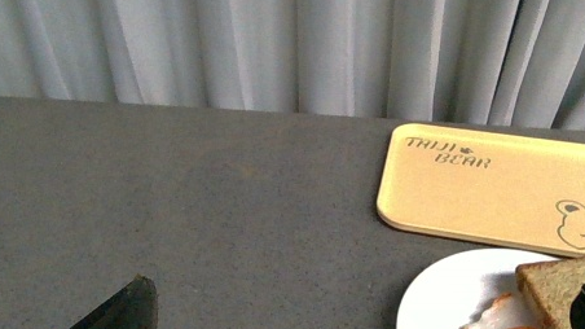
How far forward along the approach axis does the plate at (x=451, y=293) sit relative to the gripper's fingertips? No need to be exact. about 0.24 m
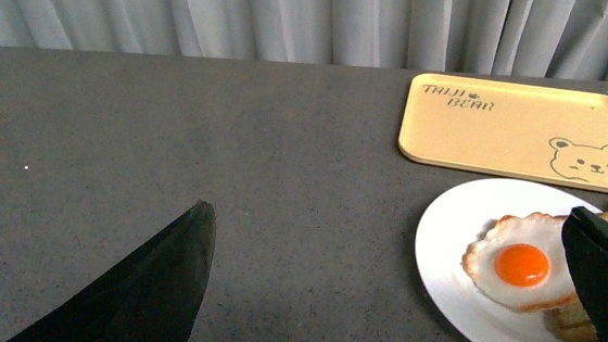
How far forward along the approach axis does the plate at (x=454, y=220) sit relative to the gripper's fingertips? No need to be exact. about 0.23 m
